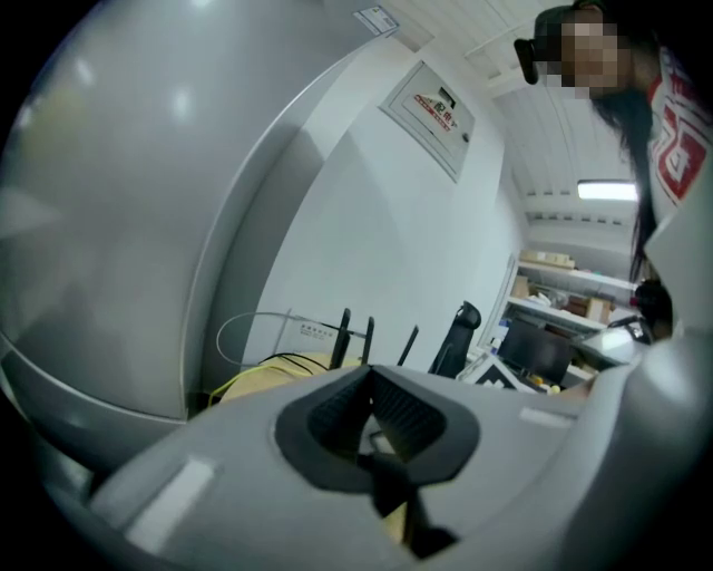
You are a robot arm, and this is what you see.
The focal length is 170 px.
**In this image, which is closer: the point at 275,367 or the point at 377,406?**
point at 377,406

**What depth does the camera see the point at 505,336 at? Use cm. Round it.**
116

**Work out how far the point at 208,355 is from the camera's viewpoint. Use cm. Round it.**
53

**How far is the point at 377,406 to the point at 505,336? Use cm. Round it.**
169

**The point at 379,272 — depth? Use cm. Round it.**
57

**Determine whether the point at 436,284 is located at a distance greater than 100cm from the camera. Answer yes or no.**
no

